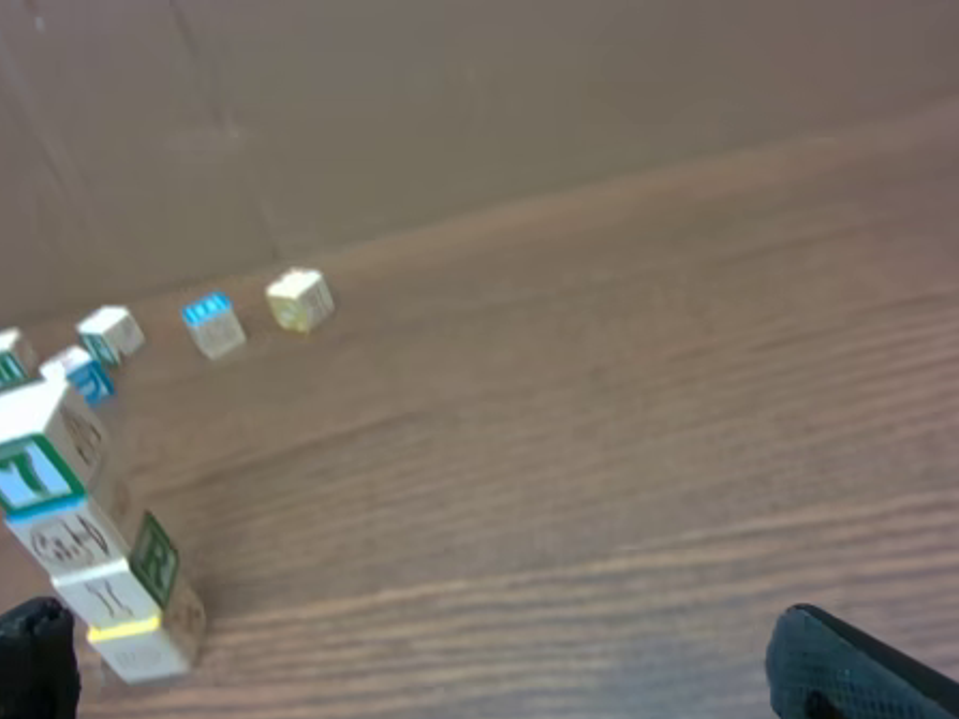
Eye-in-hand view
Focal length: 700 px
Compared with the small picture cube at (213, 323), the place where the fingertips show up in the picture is lower.
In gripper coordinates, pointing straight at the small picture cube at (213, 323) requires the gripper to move down.
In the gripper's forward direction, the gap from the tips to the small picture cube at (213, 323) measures 37.8 cm.
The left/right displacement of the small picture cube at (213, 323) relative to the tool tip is 15.7 cm left.
